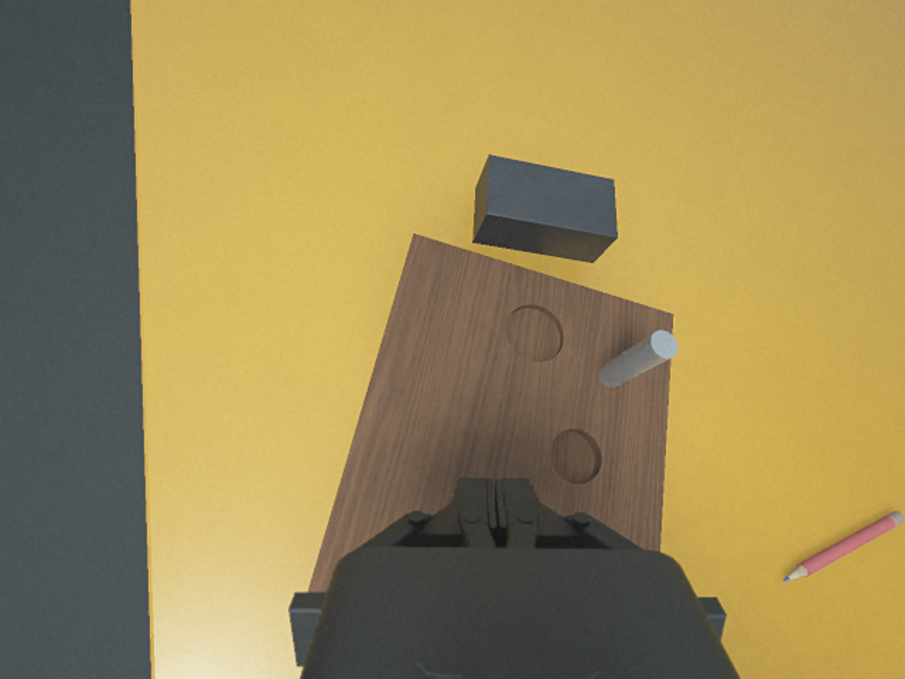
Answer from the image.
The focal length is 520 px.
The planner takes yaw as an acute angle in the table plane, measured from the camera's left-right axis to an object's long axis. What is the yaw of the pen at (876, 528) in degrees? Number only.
20
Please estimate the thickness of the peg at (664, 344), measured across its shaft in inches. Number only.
0.6
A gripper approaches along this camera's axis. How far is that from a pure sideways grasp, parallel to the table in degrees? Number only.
66
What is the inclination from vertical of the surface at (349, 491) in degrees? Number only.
90
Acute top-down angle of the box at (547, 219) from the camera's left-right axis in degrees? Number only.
4
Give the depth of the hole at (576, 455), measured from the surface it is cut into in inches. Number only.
0.3
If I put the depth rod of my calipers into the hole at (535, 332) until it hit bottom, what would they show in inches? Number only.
0.2
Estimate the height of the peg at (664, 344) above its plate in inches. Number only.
2.1
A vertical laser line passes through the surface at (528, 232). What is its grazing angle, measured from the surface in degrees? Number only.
0
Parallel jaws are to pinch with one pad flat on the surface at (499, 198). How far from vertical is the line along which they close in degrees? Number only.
0
